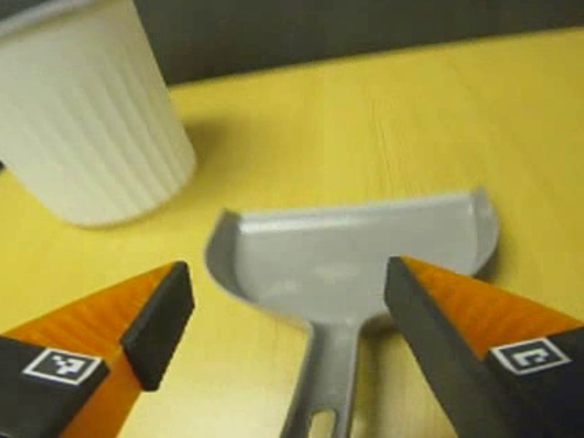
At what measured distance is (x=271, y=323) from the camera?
0.263m

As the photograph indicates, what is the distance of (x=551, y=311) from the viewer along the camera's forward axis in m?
0.109

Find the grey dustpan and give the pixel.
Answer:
(350, 253)

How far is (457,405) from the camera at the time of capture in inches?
3.59

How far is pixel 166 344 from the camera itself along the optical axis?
13.2cm

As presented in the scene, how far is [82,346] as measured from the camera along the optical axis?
9.8cm

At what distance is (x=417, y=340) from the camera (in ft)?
0.434

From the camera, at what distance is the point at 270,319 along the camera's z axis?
265 millimetres

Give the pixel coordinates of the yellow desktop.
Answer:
(445,97)

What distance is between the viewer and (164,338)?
13.2 centimetres

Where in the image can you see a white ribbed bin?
(60,103)
